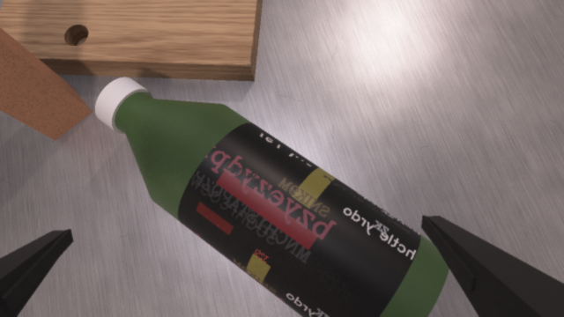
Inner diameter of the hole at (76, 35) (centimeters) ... 1.6 cm
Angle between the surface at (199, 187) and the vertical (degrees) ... 66 degrees
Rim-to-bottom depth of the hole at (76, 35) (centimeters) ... 1.4 cm
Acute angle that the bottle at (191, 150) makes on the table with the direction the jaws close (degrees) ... 38 degrees
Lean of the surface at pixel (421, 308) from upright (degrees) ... 89 degrees
